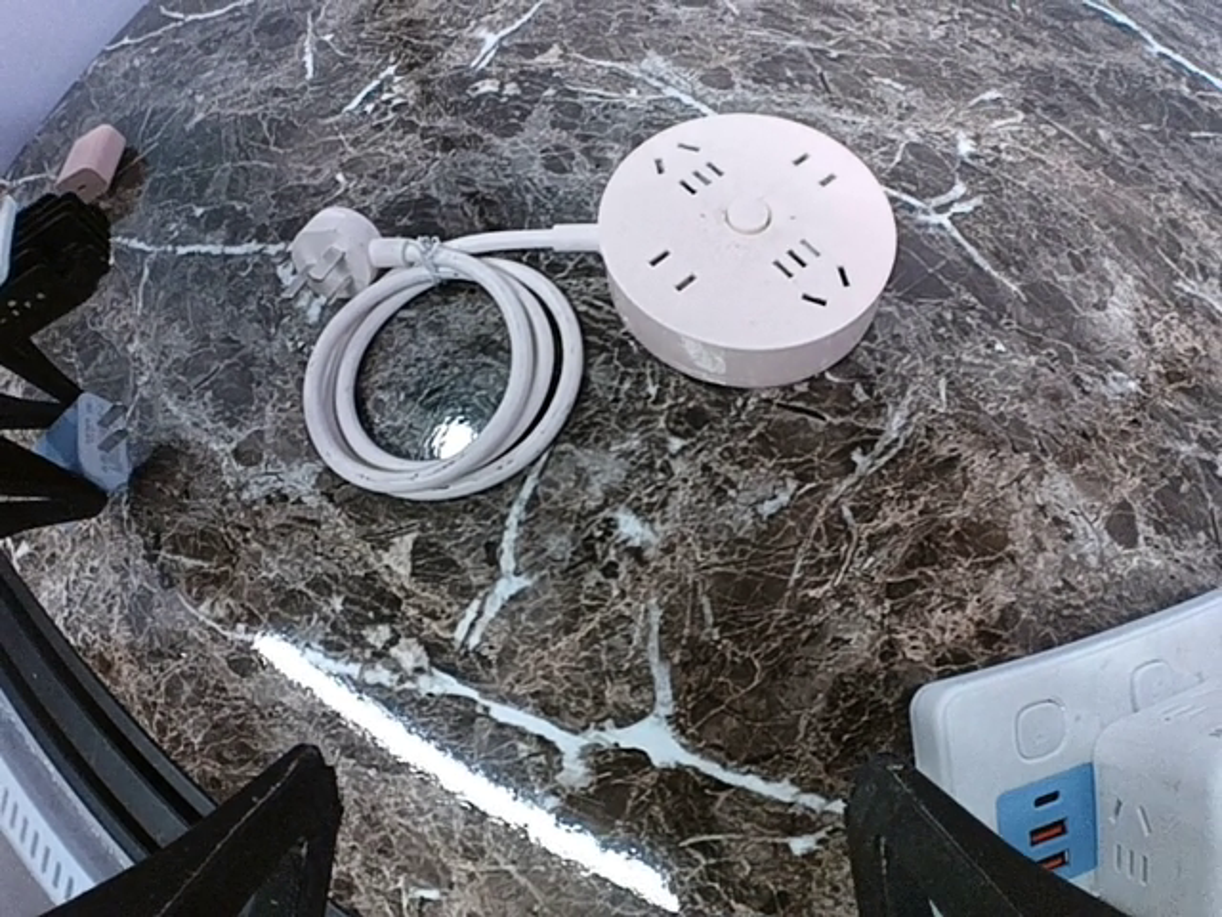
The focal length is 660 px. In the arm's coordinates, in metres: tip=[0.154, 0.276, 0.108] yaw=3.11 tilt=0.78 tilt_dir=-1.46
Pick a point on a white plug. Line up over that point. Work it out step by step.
White plug: at (329, 249)
Where the gripper would land: (645, 734)
Error right in the picture ≈ -0.109 m
Error up in the picture ≈ 0.166 m
Picture right, in the arm's axes = (cos(yaw), sin(yaw)) = (cos(3.11), sin(3.11)) = (-1.000, 0.032)
Picture up, in the arm's axes = (-sin(yaw), cos(yaw)) = (-0.032, -1.000)
Move = error right × picture right + error up × picture up = -0.109 × (-1.000, 0.032) + 0.166 × (-0.032, -1.000) = (0.104, -0.169) m
Goal = tip + move = (0.154, 0.276) + (0.104, -0.169) = (0.258, 0.107) m
Length of the move = √(0.104² + (-0.169)²) = 0.198 m
Already lined up (within 0.02 m)? 0.198 ≥ 0.02, so no
